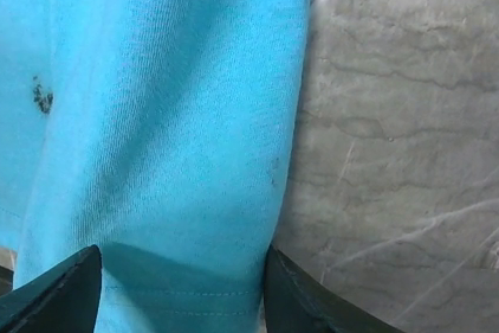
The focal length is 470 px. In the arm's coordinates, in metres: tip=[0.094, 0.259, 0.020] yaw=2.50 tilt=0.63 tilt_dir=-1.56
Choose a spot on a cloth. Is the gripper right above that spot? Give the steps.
Cloth: at (58, 87)
Spot straight below the gripper: (180, 260)
Gap right in the image ≈ -0.045 m
Gap up in the image ≈ 0.051 m
Image right, in the arm's axes = (cos(yaw), sin(yaw)) = (cos(2.50), sin(2.50)) = (-0.801, 0.598)
Image up, in the arm's axes = (-sin(yaw), cos(yaw)) = (-0.598, -0.801)
Move = gap right * image right + gap up * image up = -0.045 * (-0.801, 0.598) + 0.051 * (-0.598, -0.801) = (0.006, -0.068) m
New position = tip + move = (0.094, 0.259) + (0.006, -0.068) = (0.100, 0.191) m
Distance to move = sqrt(0.006^2 + (-0.068)^2) = 0.068 m
Lined up (within 0.02 m)? 0.068 >= 0.02, so no
